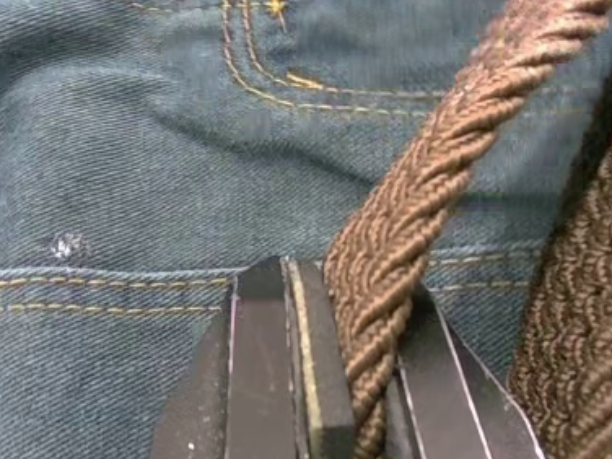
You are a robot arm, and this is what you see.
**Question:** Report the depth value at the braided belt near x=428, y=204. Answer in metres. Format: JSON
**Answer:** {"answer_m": 0.070}

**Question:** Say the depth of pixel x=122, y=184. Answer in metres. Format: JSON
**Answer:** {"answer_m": 0.130}

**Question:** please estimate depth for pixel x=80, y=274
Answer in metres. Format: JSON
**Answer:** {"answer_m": 0.123}

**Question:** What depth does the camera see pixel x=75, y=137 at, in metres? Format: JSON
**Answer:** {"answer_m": 0.136}

